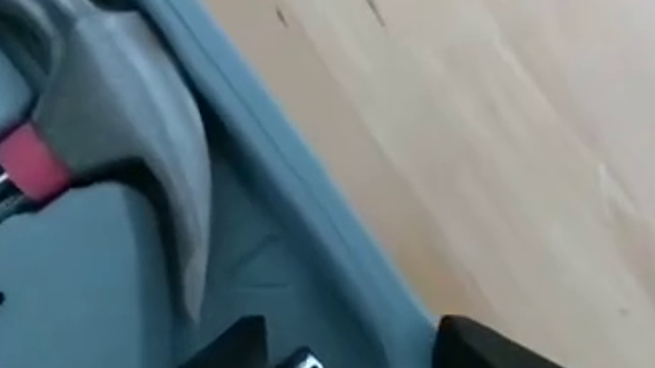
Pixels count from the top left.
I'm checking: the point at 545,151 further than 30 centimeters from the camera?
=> No
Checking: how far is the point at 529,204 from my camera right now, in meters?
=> 0.143 meters
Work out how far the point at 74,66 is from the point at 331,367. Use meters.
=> 0.071 meters
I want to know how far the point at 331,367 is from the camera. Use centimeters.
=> 12.1 centimeters
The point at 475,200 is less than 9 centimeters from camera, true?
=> No
